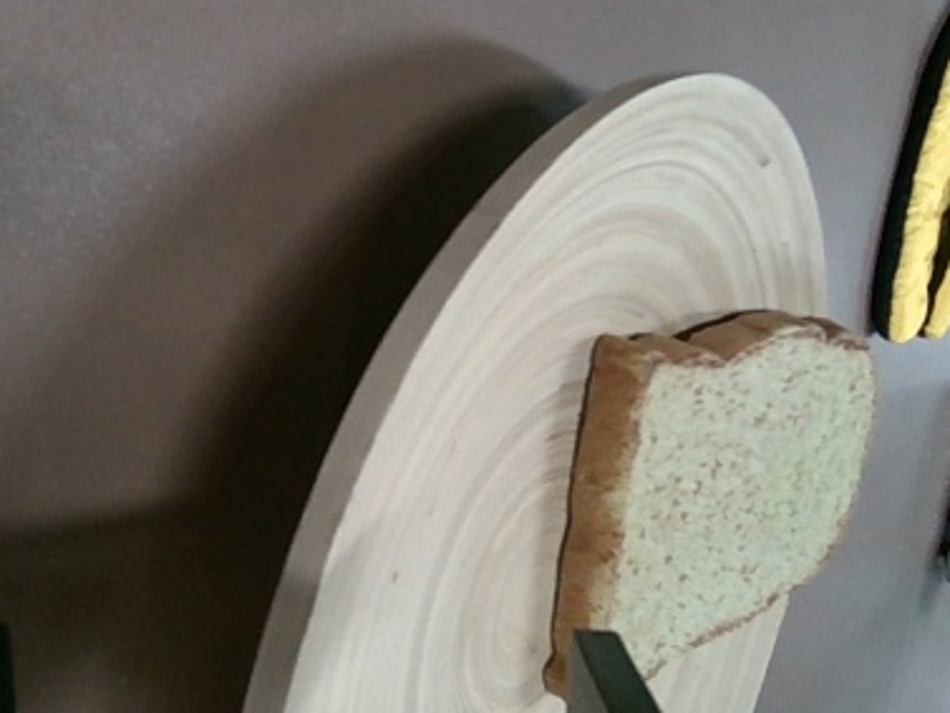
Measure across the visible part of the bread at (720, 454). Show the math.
Physical span ≈ 11.6 cm
Endpoints: (692, 649), (741, 313)
Span in pixels = √((741 - 692)² + (649 - 313)²) = 340 px
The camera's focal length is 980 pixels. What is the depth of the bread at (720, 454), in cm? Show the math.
Distance = focal length × physical span / span in pixels = 980 × 11.6 / 340 = 33.4 cm
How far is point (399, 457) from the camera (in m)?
0.19
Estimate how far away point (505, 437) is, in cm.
25.7
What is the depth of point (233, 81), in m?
0.19
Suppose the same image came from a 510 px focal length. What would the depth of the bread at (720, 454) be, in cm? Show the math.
Distance = focal length × physical span / span in pixels = 510 × 11.6 / 340 = 17.4 cm
